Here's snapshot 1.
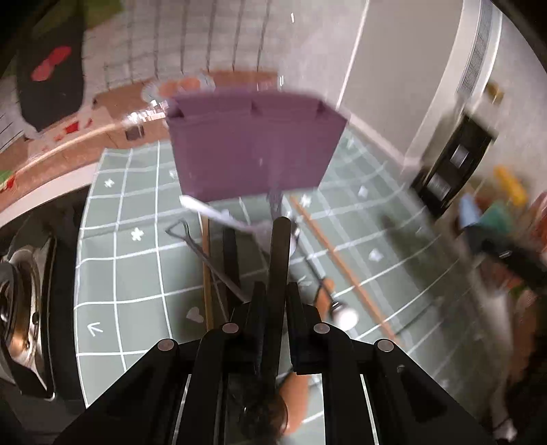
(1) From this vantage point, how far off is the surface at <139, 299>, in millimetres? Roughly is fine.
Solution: 145
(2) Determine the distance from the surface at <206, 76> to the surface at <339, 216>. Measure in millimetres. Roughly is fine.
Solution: 286
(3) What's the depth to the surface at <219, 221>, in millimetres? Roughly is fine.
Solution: 208
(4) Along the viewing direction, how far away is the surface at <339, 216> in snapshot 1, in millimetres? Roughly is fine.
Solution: 240
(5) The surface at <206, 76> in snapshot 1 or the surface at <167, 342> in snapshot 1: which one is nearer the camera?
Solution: surface at <167, 342> in snapshot 1
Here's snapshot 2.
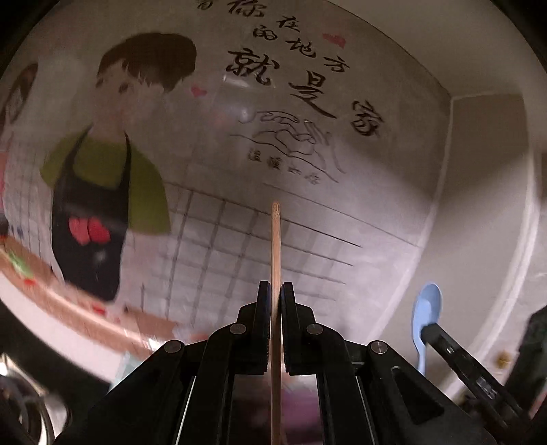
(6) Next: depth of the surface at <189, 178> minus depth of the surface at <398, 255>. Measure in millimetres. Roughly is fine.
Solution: -88
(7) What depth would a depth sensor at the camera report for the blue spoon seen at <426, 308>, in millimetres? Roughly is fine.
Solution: 141
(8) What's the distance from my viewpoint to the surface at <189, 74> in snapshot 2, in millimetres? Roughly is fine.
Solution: 187
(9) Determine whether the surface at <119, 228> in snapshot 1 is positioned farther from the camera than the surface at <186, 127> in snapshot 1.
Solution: Yes.
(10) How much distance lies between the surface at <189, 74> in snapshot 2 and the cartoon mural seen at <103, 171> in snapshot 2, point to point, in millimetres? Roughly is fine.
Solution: 164
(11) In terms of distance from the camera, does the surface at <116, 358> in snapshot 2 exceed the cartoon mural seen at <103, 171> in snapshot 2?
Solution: Yes.
